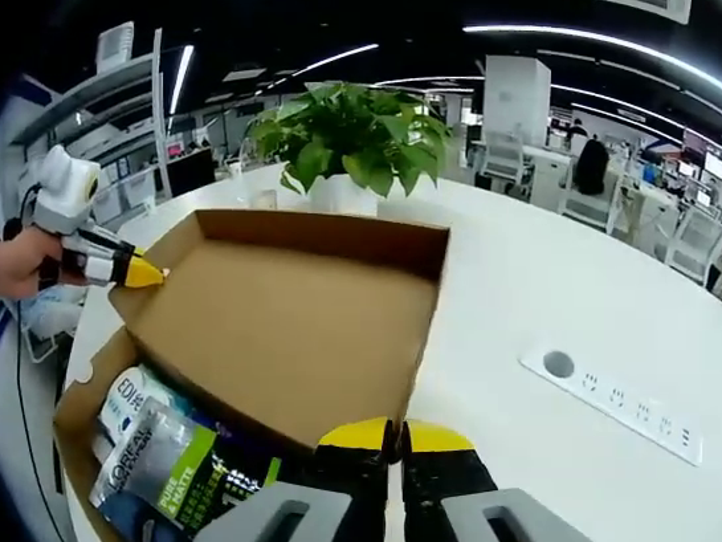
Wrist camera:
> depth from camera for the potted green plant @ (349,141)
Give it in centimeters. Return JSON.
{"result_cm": 43.3}
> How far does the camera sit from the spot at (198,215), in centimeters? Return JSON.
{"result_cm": 29.1}
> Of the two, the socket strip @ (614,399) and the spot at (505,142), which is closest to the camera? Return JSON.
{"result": "socket strip @ (614,399)"}
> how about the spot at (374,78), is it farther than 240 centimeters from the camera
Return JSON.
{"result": true}
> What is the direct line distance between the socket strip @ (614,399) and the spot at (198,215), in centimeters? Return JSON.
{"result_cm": 52.0}
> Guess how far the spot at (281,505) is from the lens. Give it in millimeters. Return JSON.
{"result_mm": 49}
